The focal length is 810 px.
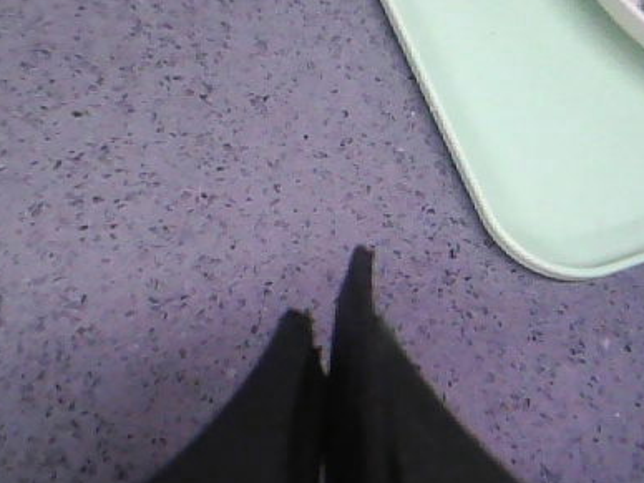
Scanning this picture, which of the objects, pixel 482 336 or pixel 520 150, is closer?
pixel 482 336

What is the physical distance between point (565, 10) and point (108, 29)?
18.9 cm

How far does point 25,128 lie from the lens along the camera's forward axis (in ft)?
0.944

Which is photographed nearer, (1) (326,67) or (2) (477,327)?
(2) (477,327)

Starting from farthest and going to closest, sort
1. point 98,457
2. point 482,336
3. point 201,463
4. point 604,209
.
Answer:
1. point 604,209
2. point 482,336
3. point 98,457
4. point 201,463

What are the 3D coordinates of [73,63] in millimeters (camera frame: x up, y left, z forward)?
(66, 92, 301)

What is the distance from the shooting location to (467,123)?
313 millimetres

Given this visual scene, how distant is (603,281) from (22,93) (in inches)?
8.72

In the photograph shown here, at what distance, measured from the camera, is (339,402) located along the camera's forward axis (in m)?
0.114

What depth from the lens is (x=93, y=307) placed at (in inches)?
10.51

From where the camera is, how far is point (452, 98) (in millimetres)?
316

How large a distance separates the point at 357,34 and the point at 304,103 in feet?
0.134

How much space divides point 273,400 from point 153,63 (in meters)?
0.235

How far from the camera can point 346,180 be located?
0.982ft

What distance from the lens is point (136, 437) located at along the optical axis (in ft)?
0.832

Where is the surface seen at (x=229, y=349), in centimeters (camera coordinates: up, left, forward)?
(-3.5, 3.0, 26.9)

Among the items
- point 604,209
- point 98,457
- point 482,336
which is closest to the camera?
point 98,457

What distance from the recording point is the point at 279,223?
289 millimetres

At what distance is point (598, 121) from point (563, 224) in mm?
51

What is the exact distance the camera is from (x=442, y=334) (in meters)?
0.282

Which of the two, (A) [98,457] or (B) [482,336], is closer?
(A) [98,457]

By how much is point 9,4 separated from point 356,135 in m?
0.140

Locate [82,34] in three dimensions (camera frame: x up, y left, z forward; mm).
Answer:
(78, 90, 306)
